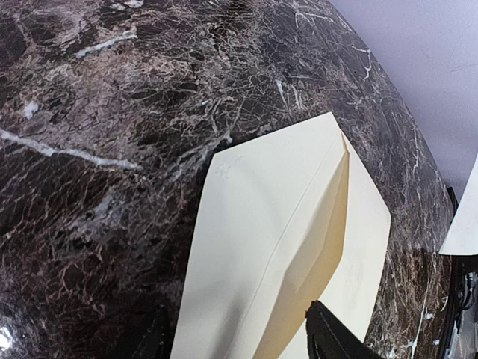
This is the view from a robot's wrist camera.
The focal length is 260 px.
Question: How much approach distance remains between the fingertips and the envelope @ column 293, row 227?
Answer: 6.2 cm.

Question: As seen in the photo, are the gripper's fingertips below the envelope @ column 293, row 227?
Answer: Yes.

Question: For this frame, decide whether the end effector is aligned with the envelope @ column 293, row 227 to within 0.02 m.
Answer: No.

